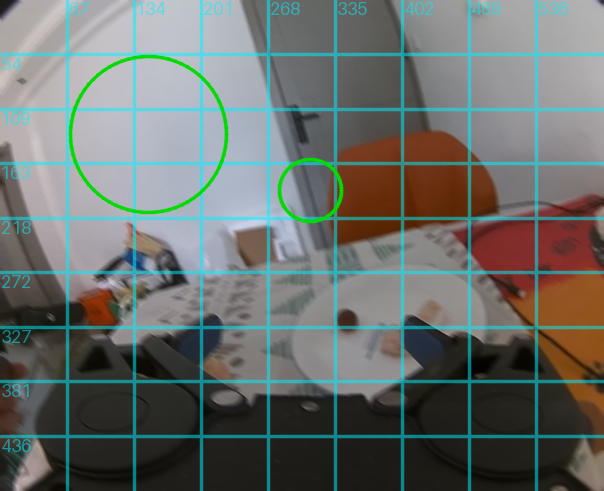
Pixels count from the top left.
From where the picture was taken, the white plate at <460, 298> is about 0.278 m away.
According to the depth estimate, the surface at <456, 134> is 1.209 m from the camera.
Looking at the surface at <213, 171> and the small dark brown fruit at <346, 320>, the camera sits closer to the small dark brown fruit at <346, 320>.
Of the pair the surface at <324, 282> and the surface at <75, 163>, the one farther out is the surface at <75, 163>.
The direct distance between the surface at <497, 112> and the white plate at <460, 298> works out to 0.950 m.
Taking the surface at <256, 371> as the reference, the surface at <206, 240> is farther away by 1.407 m.
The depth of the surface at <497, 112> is 0.801 m.
